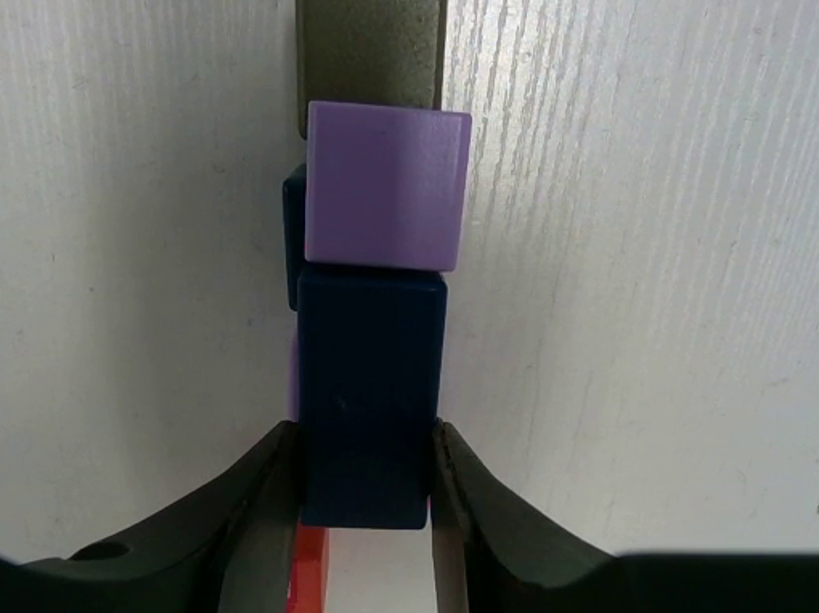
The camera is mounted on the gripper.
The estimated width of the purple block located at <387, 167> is 29 millimetres.
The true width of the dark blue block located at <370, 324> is 29 millimetres.
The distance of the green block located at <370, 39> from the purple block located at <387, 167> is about 27 millimetres.
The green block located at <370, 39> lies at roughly 121 millimetres from the camera.
